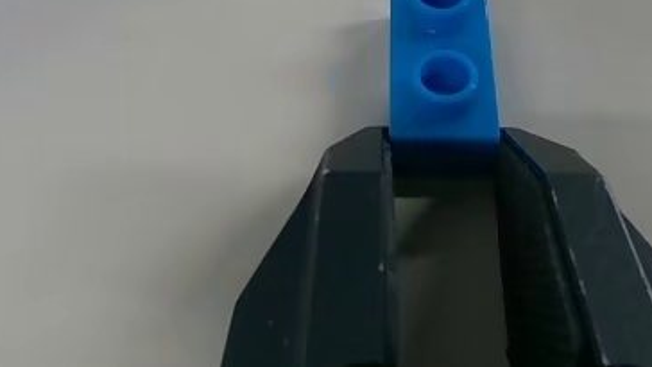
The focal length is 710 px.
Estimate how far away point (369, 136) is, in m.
0.092
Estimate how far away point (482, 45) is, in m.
0.102
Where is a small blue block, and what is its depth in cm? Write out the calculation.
Pixel: (441, 77)
Opposite edges: (391, 62), (491, 62)
Size in pixels = 491 - 391 = 100 px
Real size ~ 1.4 cm
Depth = focal length * real size / size in pixels = 710 * 1.4 / 100 = 9.9 cm
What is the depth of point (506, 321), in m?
0.091
